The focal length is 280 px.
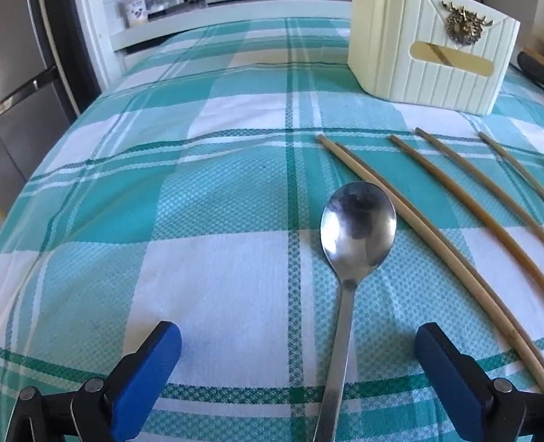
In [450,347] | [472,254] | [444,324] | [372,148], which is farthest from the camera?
[372,148]

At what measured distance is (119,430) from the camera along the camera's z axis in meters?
0.052

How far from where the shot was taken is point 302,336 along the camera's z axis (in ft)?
0.346

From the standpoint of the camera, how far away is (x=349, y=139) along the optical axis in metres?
0.189

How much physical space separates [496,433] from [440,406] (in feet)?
0.162

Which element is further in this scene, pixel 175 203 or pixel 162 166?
pixel 162 166

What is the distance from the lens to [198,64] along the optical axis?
339 millimetres

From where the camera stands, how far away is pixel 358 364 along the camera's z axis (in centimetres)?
9.5

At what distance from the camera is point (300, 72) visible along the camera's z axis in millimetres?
282

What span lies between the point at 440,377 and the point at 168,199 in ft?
0.541

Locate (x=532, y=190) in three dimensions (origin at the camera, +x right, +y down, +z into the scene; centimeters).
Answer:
(20.6, -3.2, 15.1)

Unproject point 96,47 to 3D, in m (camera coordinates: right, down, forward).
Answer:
(-0.445, -0.439, 0.491)

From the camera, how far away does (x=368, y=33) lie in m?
0.208

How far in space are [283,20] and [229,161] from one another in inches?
20.69

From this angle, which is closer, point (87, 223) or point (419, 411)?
point (419, 411)

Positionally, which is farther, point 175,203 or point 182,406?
point 175,203

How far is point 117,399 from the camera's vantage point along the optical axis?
0.058 m

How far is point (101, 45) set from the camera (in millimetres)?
498

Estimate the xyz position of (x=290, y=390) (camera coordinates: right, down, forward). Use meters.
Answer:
(0.006, 0.064, 0.091)

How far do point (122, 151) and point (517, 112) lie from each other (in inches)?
18.24

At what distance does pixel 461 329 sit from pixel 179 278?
135 mm

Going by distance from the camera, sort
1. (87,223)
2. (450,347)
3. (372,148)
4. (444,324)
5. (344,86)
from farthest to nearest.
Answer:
1. (344,86)
2. (372,148)
3. (87,223)
4. (444,324)
5. (450,347)

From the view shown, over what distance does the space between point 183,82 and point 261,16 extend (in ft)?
1.284
